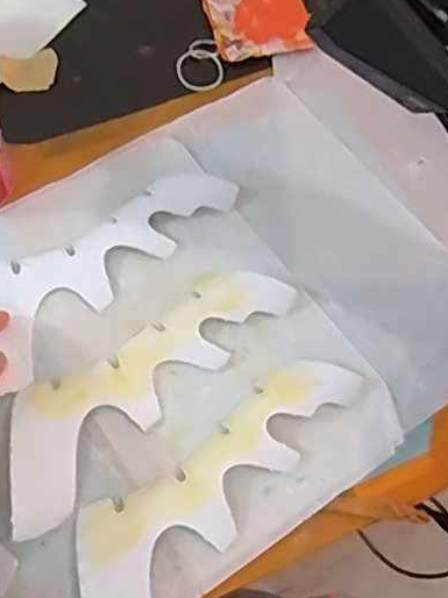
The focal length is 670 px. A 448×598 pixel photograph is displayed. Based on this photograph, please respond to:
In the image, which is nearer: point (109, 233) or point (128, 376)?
point (128, 376)

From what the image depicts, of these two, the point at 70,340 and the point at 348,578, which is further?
the point at 348,578

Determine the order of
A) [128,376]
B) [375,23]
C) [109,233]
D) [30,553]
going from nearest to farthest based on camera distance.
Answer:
[375,23], [30,553], [128,376], [109,233]

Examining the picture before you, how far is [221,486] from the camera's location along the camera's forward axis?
0.366 meters

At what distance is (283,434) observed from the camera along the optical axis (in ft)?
1.281

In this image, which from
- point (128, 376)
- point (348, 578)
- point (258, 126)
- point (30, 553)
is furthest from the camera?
point (348, 578)

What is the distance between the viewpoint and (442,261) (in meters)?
0.457

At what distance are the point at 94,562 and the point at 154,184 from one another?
9.85 inches

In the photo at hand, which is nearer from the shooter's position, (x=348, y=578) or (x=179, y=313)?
(x=179, y=313)

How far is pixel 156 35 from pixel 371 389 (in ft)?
1.098

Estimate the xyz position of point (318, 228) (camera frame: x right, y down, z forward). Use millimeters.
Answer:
(64, -48, 464)

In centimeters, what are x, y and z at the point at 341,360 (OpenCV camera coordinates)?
(7.2, 3.8, 41.6)

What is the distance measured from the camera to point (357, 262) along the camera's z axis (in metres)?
0.454

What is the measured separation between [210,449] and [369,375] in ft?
0.359

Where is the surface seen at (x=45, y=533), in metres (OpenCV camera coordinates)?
(-0.094, 0.124, 0.345)

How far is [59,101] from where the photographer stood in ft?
1.668

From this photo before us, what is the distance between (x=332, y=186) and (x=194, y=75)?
14.6cm

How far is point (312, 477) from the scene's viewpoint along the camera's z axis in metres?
0.379

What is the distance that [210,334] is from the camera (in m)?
0.415

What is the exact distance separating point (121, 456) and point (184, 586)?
78 mm

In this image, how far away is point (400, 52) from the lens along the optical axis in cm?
28.3

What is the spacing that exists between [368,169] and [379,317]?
11.8 centimetres

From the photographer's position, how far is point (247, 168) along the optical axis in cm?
48.3
